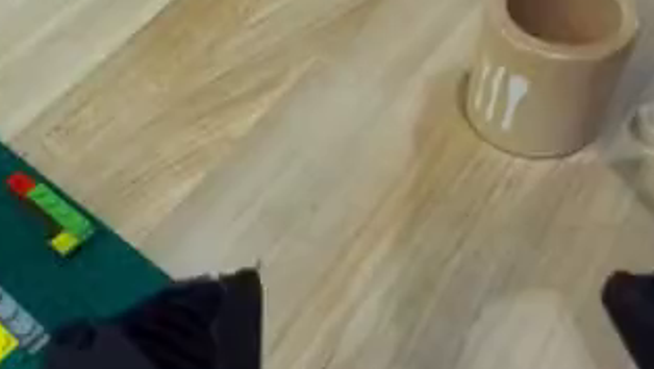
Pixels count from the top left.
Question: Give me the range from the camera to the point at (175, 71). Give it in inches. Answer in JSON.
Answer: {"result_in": 14.7}

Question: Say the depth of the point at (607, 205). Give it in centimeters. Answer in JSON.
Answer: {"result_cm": 32.2}

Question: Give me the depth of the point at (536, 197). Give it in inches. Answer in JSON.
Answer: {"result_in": 12.8}

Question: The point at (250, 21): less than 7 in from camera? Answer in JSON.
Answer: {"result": false}

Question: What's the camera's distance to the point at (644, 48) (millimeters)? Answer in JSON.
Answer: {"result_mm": 379}

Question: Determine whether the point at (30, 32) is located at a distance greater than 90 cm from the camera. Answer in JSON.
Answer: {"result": false}

